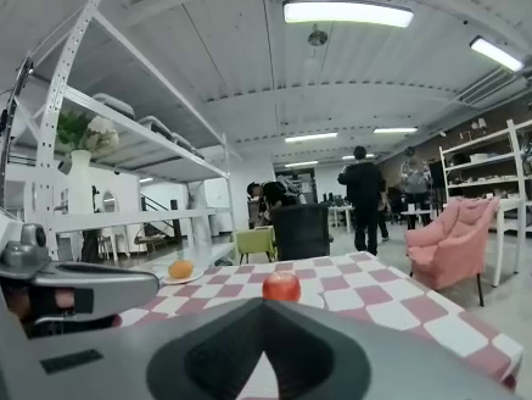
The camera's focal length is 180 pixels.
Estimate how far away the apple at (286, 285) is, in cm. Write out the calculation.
Physical size ≈ 7.4 cm
Endpoints: (262, 285), (300, 285)
Apparent size = 300 − 262 = 38 px
Depth = focal length × physical size ÷ apparent size = 180 × 7.4 ÷ 38 = 35.1 cm
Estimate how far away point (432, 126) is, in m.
3.91
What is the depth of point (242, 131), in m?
3.98
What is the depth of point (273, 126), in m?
3.96
